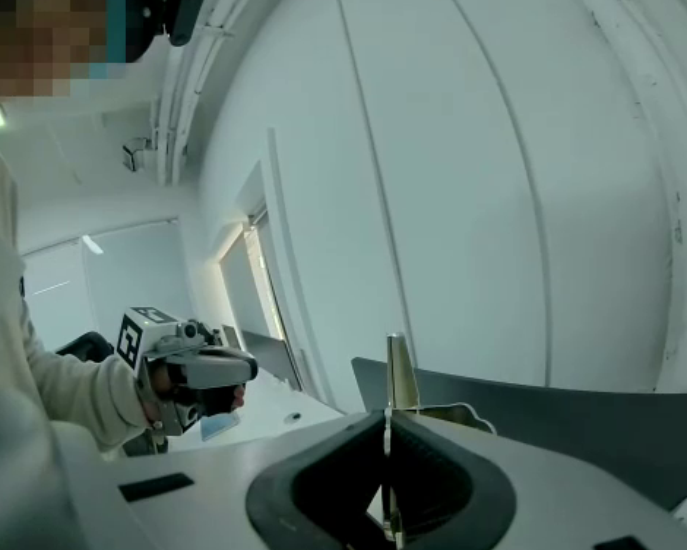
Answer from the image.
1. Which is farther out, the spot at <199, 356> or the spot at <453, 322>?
spot at <453, 322>
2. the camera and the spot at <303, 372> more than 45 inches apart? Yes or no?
No
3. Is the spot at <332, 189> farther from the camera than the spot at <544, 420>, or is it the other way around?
spot at <332, 189>
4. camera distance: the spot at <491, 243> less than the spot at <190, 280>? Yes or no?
Yes
